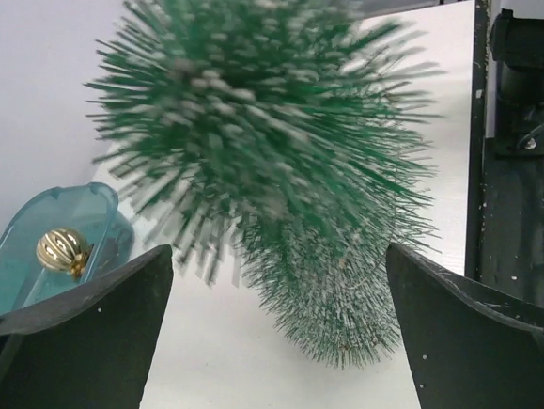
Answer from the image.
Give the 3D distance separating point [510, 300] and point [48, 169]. 0.800 metres
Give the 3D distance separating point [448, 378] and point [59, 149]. 0.803 metres
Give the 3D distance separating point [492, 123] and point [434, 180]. 0.109 metres
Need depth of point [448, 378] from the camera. 0.093 metres
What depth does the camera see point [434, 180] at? 0.465 metres
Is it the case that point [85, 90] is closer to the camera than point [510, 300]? no
